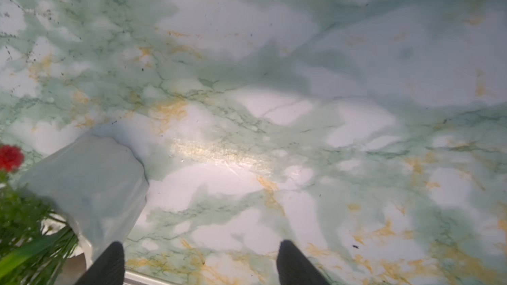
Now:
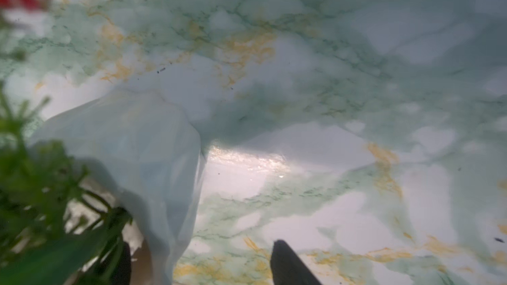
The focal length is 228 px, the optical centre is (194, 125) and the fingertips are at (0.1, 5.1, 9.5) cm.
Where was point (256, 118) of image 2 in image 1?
[180, 156]
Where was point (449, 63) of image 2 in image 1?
[302, 125]
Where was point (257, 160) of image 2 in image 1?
[183, 185]
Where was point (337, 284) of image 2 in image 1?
[249, 276]
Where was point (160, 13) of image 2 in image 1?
[111, 86]
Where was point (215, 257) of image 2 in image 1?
[162, 253]
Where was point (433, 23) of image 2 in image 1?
[287, 99]
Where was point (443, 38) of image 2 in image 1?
[295, 108]
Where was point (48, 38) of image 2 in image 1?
[39, 98]
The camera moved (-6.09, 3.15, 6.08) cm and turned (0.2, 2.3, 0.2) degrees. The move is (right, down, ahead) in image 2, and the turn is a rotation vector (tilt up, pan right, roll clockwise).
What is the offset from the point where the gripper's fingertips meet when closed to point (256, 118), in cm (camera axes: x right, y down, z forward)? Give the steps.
Same point in image 1: (180, 156)
Lens distortion: small
With the camera's turn undone = (180, 156) rotated by (-0.2, -2.3, -0.2) degrees = (171, 157)
Parallax in x = 171 - 256 = -85 px
Pixels from centre = 171 - 194 = -23 px
Depth = (focal length * move right - pixels from centre * move ahead) / parallax = (228 * (-6.09) - (-23) * 6.08) / (-85) = (-1388.52 - (-139.84)) / (-85) = -1248.68 / (-85) = 14.7 cm
Right of the camera = (x - centre x) * depth / focal length = (256 - 194) * 14.7 / 228 = 4.0 cm
Down from the camera = (y - centre y) * depth / focal length = (118 - 125) * 14.7 / 228 = -0.5 cm
Offset = (right, down, depth) - fingertips = (4.0, -0.5, 14.7) - (0.1, 5.1, 9.5) = (3.9, -5.6, 5.2) cm
Would the fingertips close on that exact spot? no
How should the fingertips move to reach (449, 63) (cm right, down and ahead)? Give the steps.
Same point in image 1: (302, 125)
Lens distortion: small
With the camera's turn undone = (302, 125) rotated by (-0.2, -2.3, -0.2) degrees = (291, 125)
Parallax in x = 291 - 449 = -158 px
Pixels from centre = 291 - 194 = 97 px
Depth = (focal length * move right - pixels from centre * move ahead) / parallax = (228 * (-6.09) - 97 * 6.08) / (-158) = (-1388.52 - 589.76) / (-158) = -1978.28 / (-158) = 12.5 cm
Right of the camera: about 14.0 cm
Down from the camera: about -3.2 cm
Offset = (right, down, depth) - fingertips = (14.0, -3.2, 12.5) - (0.1, 5.1, 9.5) = (13.9, -8.3, 3.0) cm
Would the fingertips close on that exact spot? no
